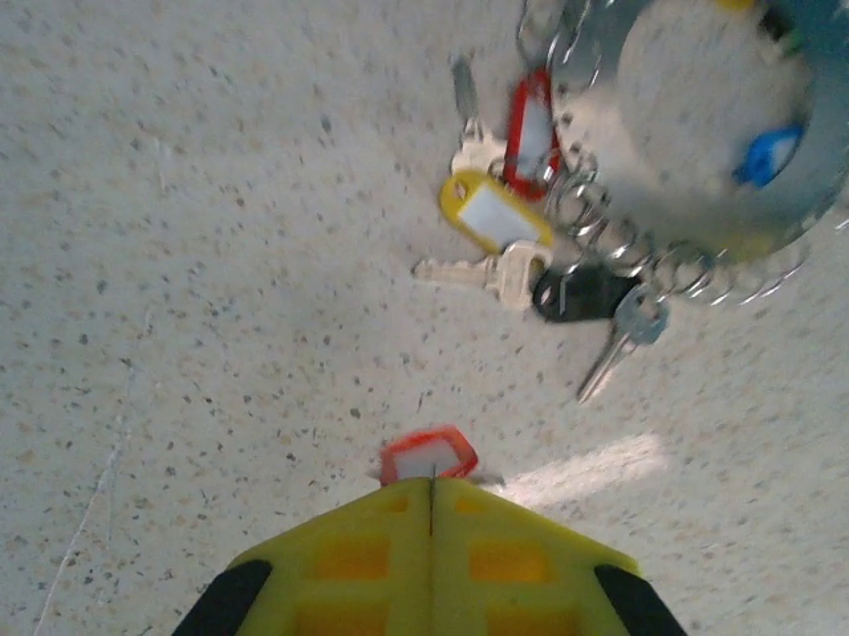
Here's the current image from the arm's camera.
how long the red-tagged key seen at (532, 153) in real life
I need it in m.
Maybe 0.050 m.
